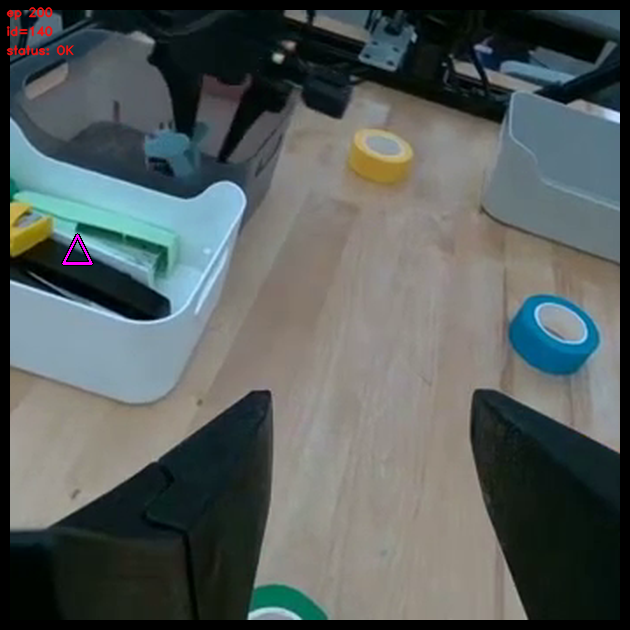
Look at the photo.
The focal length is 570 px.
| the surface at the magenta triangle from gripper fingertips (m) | 0.304 |
